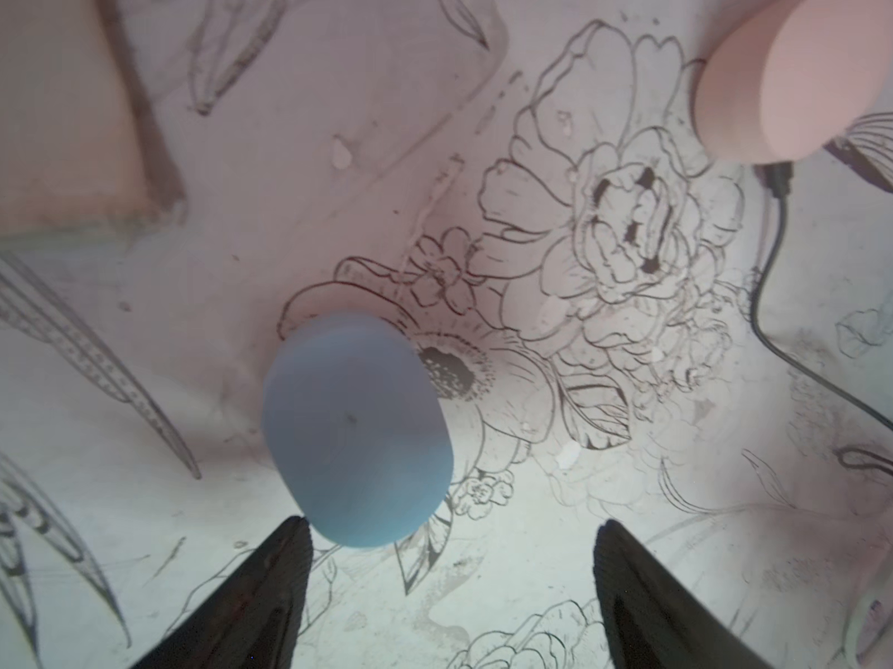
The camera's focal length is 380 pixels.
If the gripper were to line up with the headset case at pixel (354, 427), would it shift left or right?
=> Left.
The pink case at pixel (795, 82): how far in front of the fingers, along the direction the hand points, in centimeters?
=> 6.3 centimeters.
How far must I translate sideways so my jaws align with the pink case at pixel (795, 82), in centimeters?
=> 9.7 centimeters to the right.
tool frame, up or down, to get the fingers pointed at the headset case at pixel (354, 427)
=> Up.
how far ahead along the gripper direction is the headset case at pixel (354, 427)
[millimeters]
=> 6 millimeters.
